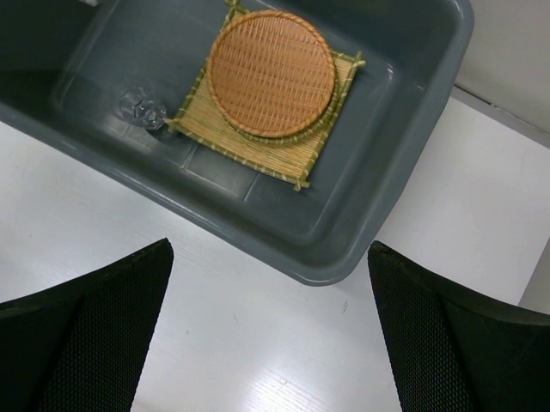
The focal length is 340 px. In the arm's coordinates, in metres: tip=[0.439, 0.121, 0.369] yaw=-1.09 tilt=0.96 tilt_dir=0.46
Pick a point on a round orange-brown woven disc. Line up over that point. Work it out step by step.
Round orange-brown woven disc: pixel (270, 68)
Spot straight below the gripper: (271, 238)
Gap right in the image ≈ -0.006 m
Gap up in the image ≈ 0.240 m
Image right, in the arm's axes = (cos(yaw), sin(yaw)) = (cos(-1.09), sin(-1.09)) = (0.462, -0.887)
Image up, in the arm's axes = (-sin(yaw), cos(yaw)) = (0.887, 0.462)
Move = gap right * image right + gap up * image up = -0.006 * (0.462, -0.887) + 0.240 * (0.887, 0.462) = (0.210, 0.116) m
Goal = tip + move = (0.439, 0.121) + (0.210, 0.116) = (0.649, 0.237) m
Length of the move = sqrt(0.210^2 + 0.116^2) = 0.240 m
Lined up already (within 0.02 m)? 0.240 >= 0.02, so no
